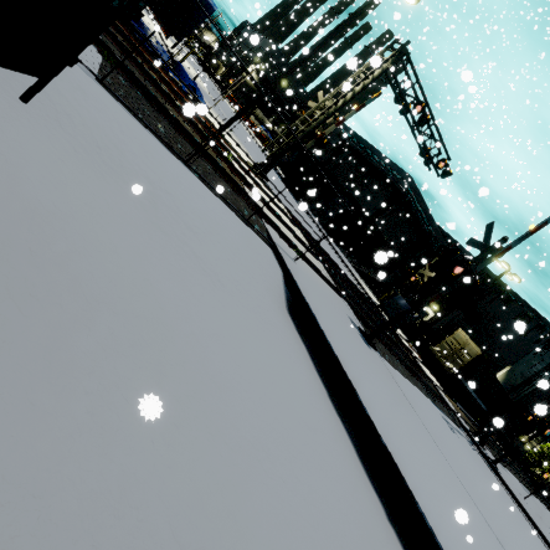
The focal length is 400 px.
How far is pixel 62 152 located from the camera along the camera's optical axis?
14.8 ft

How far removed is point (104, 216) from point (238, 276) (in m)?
2.86

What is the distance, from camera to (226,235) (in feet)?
23.9

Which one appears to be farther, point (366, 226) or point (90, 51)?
point (366, 226)

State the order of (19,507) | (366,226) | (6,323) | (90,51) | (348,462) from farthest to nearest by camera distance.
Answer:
(366,226) > (90,51) > (348,462) > (6,323) > (19,507)

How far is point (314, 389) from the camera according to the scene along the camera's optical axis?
678cm

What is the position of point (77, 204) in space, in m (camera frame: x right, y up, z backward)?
(-2.03, 0.74, -4.05)

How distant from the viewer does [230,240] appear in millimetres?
7335

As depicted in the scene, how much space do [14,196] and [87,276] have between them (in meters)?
0.88

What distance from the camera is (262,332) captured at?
6.42 meters

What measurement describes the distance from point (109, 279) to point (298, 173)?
128 feet

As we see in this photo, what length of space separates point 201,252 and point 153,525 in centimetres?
403

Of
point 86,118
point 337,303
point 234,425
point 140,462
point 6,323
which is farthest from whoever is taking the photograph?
point 337,303

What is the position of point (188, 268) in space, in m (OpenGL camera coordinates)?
(-1.18, 0.11, -5.45)

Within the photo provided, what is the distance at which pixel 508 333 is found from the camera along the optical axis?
189ft

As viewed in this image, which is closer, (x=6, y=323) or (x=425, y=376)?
(x=6, y=323)

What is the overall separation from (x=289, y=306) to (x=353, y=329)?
3371mm

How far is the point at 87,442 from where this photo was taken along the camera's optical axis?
252cm

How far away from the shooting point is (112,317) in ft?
11.2

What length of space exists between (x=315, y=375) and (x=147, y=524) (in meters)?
5.06

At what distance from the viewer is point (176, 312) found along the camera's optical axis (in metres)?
4.41

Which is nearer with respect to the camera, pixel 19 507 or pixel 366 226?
pixel 19 507

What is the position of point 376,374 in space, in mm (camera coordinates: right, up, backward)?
(2452, -2330, -9912)
